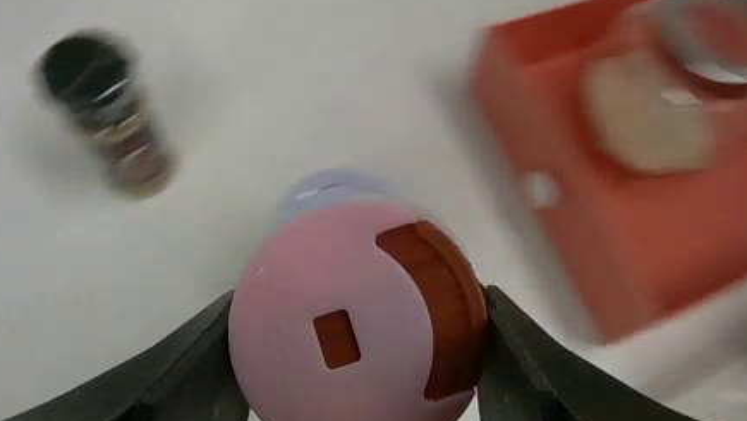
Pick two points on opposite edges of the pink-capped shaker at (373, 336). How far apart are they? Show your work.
Real span ≈ 4.6 cm
Endpoints: (251, 261), (473, 398)
Span in the image = √((473 − 251)² + (398 − 261)²) = 261 px
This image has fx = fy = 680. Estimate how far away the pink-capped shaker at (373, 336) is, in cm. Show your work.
Distance from the camera = focal length × real span ÷ span in the image = 680 × 4.6 ÷ 261 = 12.0 cm
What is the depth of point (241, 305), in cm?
12.0
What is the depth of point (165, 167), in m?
0.379
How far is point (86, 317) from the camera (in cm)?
35.6
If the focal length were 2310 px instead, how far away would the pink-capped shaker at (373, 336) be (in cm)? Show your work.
Distance from the camera = focal length × real span ÷ span in the image = 2310 × 4.6 ÷ 261 = 40.7 cm
